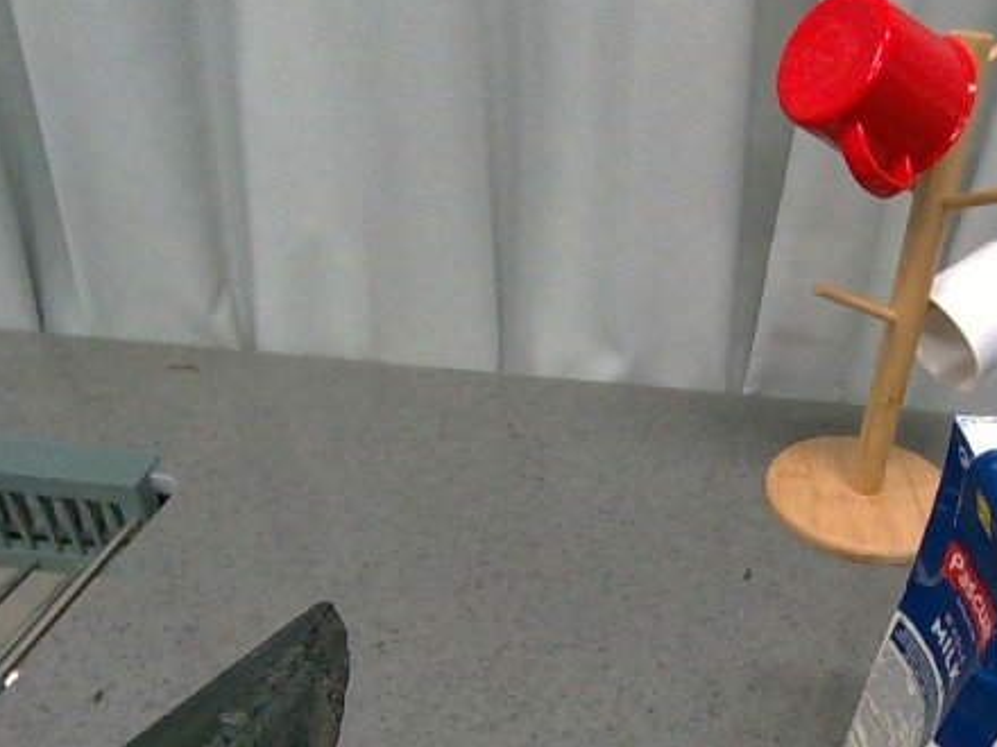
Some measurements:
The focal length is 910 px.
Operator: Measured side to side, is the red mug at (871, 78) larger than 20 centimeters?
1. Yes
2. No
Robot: 2
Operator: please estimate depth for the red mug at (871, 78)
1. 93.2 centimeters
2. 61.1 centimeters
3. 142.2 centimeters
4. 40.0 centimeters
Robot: 4
